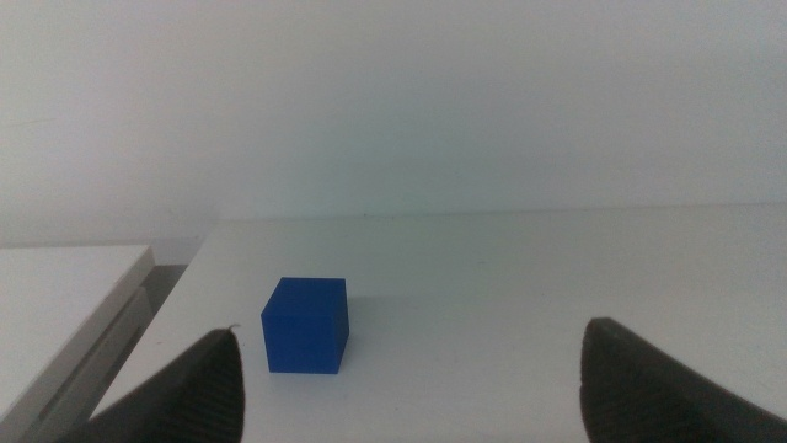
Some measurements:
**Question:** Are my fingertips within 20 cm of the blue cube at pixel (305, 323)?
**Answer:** No.

